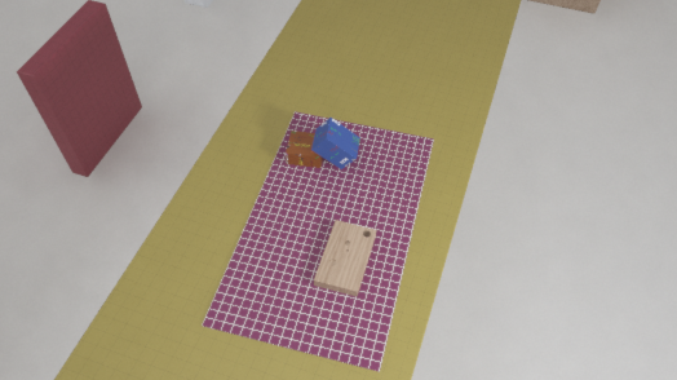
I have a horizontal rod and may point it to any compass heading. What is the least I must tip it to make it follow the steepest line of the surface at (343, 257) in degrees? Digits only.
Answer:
0
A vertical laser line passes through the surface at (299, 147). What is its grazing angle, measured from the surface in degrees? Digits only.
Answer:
88
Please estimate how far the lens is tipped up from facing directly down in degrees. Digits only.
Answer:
39
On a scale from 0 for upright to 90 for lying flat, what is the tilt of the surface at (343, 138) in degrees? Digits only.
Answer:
52
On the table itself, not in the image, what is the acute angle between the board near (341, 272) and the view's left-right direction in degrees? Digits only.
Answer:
74
